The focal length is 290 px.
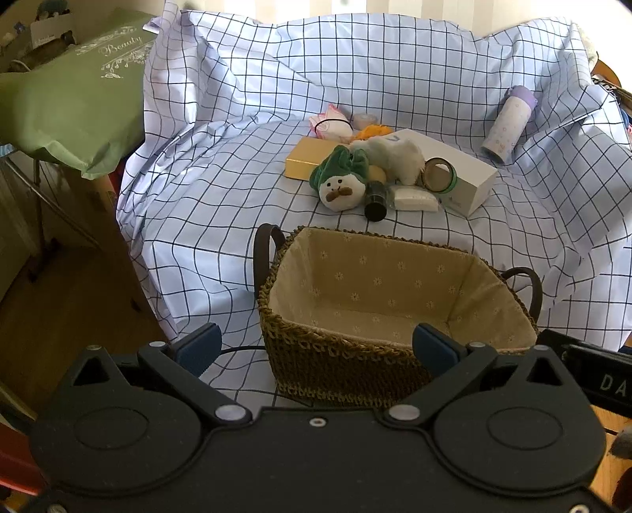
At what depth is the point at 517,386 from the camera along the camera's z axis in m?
0.060

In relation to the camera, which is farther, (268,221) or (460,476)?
(268,221)

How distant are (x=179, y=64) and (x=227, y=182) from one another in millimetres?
278

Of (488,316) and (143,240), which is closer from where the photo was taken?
(488,316)

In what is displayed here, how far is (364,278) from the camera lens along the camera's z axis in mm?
344

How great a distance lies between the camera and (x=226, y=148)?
1.565ft

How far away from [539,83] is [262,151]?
642 millimetres

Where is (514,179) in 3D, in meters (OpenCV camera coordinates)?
(0.367, -0.147, 0.451)

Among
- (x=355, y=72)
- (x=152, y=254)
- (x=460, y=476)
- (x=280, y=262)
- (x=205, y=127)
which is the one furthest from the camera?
(x=355, y=72)

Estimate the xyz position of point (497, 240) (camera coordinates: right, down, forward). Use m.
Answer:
(0.238, -0.023, 0.344)

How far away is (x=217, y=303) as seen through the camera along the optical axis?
1.338 feet

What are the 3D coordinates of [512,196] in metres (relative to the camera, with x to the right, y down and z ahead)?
(0.328, -0.104, 0.416)

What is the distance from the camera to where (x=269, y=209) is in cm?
37.4

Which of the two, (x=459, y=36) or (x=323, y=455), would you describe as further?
(x=459, y=36)

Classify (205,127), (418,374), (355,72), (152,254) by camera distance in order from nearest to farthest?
(418,374) < (152,254) < (205,127) < (355,72)

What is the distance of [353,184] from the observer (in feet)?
1.124

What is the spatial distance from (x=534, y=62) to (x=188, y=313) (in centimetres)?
85.0

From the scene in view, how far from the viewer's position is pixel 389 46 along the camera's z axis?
495mm

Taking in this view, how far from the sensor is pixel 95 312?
94.1 cm

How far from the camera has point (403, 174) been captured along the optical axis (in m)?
0.370

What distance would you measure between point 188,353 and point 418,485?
0.297 feet

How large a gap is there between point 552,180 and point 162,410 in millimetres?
607

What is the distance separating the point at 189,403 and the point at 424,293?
323mm
